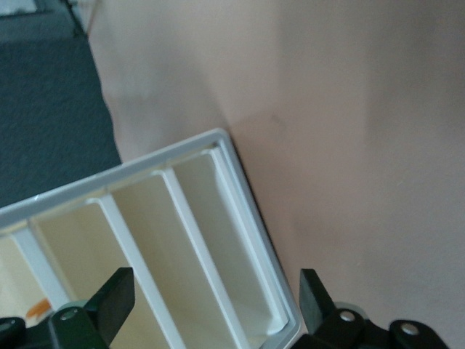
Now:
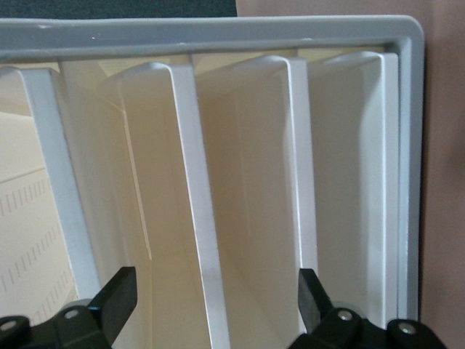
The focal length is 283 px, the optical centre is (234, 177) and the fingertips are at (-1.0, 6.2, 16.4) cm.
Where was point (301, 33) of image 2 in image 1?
[165, 157]
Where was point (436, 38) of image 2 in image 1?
[234, 135]
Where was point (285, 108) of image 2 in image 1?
[169, 195]
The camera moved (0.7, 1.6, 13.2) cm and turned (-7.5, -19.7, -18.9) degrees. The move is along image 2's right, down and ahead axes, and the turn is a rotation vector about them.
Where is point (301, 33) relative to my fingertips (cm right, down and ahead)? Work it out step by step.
Match in image 1: (165, 157)
Lens distortion: small
With the camera's turn undone = (165, 157) rotated by (7.5, 19.7, 18.9) degrees = (278, 115)
Parallax in y = 115 − 33 = 82 px
Pixels from centre = 115 − 177 = -62 px
Depth = (focal length × move down − pixels from centre × move ahead) / parallax = (283 × 1.6 − (-62) × 13.2) / 82 = (452.8 − (-818.4)) / 82 = 1271.2 / 82 = 15.5 cm
Right of the camera = (x − centre x) × depth / focal length = (301 − 234) × 15.5 / 283 = 3.7 cm
Down from the camera = (y − centre y) × depth / focal length = (33 − 177) × 15.5 / 283 = -7.9 cm
Offset = (right, down, depth) − fingertips = (3.7, -7.9, 15.5) − (-1.0, 6.2, 16.4) = (4.7, -14.1, -0.9) cm
Between the fingers? no
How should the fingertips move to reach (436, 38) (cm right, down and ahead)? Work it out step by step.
Match in image 1: (234, 135)
Lens distortion: small
With the camera's turn undone = (234, 135) rotated by (7.5, 19.7, 18.9) degrees = (357, 112)
Parallax in x = 357 − 436 = -79 px
Pixels from centre = 357 − 234 = 123 px
Depth = (focal length × move right − pixels from centre × move ahead) / parallax = (283 × 0.7 − 123 × 13.2) / (-79) = (198.1 − 1623.6) / (-79) = -1425.5 / (-79) = 18.0 cm
Right of the camera ≈ 13.0 cm
Down from the camera ≈ -8.9 cm
Offset = (right, down, depth) − fingertips = (13.0, -8.9, 18.0) − (-1.0, 6.2, 16.4) = (14.0, -15.1, 1.6) cm
Between the fingers? no
